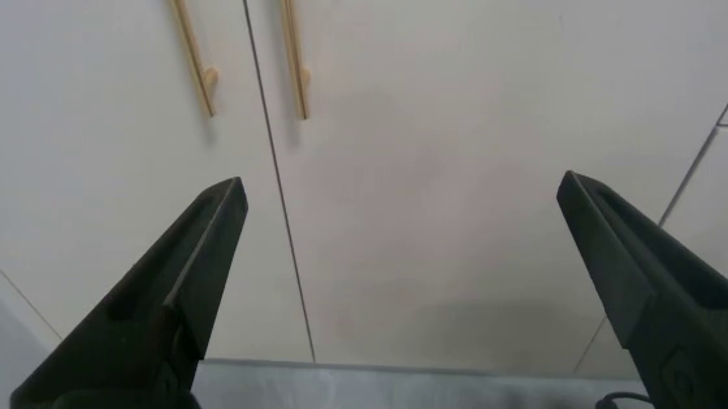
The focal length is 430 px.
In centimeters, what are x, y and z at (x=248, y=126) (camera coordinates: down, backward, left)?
(-7.1, -38.7, 10.6)

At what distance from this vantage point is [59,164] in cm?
43.4

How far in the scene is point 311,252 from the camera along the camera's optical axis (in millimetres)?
499

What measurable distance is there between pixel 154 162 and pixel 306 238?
0.577 ft

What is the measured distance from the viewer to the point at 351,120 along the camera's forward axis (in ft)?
1.228

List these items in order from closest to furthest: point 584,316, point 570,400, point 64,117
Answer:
1. point 64,117
2. point 584,316
3. point 570,400

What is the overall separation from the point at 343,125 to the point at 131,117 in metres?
0.196

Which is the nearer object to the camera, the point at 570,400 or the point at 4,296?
the point at 4,296

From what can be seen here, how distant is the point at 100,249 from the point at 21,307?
23.0 centimetres

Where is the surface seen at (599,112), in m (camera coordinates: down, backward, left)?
(-0.078, -0.351, -0.200)

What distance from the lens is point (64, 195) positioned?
1.523 feet

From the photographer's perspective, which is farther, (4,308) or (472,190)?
(4,308)

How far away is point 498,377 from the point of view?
77.8cm

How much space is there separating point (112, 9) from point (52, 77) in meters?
0.098

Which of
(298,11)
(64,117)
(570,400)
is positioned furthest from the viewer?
(570,400)

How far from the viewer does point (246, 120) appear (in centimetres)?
38.3

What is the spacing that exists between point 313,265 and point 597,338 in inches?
16.08

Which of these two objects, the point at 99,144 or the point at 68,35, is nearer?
the point at 68,35

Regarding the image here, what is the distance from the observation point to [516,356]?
625 millimetres

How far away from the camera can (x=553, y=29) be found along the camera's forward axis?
0.310m

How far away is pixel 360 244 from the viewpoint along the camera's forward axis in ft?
1.588

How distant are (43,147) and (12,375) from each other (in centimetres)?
45.6

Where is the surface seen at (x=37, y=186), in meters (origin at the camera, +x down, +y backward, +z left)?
(-0.020, -0.457, 0.355)
